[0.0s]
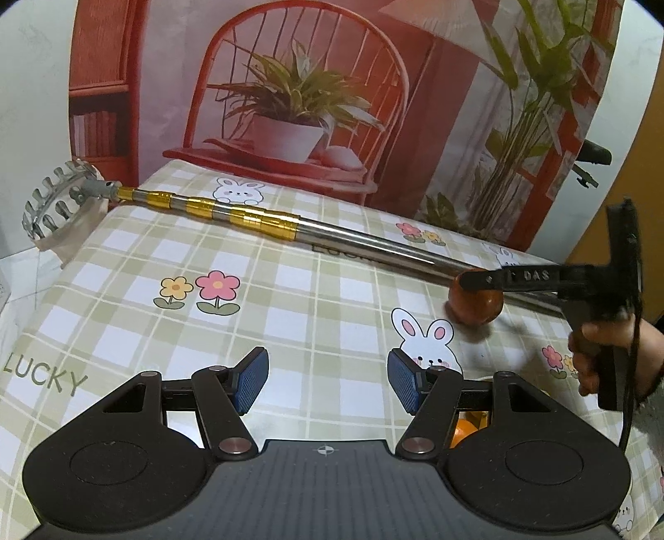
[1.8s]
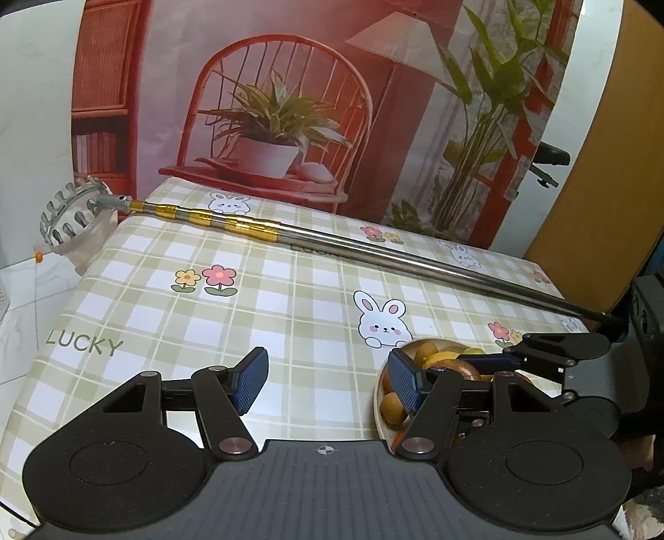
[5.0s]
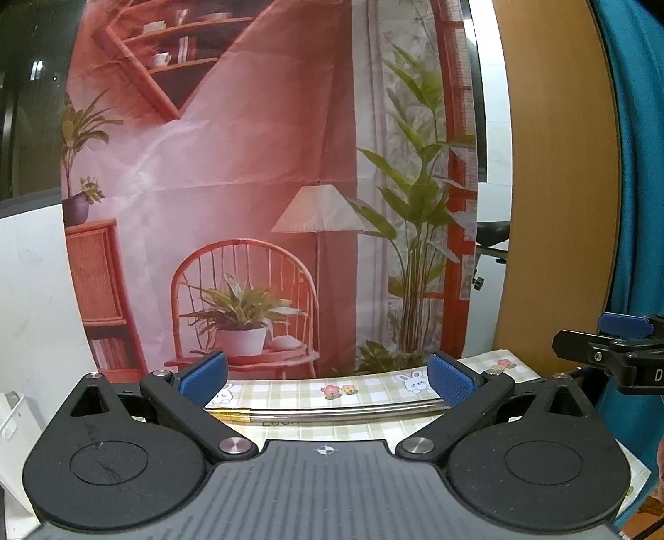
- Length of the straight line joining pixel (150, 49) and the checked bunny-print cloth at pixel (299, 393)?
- 38.2 inches
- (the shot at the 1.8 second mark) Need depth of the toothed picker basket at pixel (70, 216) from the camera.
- 14.3 inches
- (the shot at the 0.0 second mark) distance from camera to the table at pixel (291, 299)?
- 11.2 inches
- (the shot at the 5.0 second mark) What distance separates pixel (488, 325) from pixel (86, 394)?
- 56.4 inches
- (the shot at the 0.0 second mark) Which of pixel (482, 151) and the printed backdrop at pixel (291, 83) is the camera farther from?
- pixel (482, 151)
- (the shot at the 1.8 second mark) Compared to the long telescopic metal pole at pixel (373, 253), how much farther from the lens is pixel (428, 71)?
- 4.0 inches
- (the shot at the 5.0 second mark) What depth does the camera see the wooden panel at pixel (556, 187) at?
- 22.8 inches
